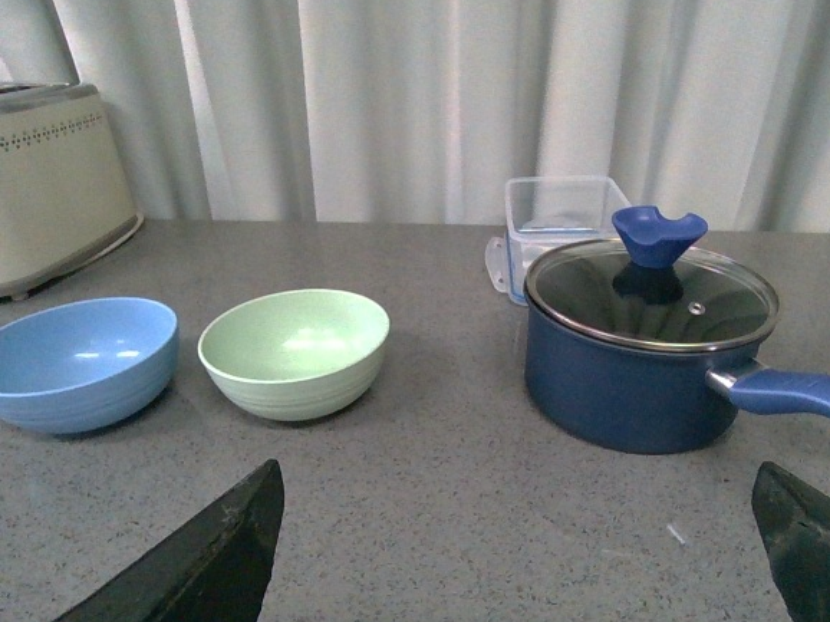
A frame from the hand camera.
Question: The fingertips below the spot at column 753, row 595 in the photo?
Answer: No.

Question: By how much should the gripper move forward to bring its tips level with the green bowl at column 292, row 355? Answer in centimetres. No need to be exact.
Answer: 32 centimetres.

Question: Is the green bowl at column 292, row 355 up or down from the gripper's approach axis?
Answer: Down.

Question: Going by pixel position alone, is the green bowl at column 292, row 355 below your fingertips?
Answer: No.

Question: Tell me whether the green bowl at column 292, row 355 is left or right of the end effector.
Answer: Left.

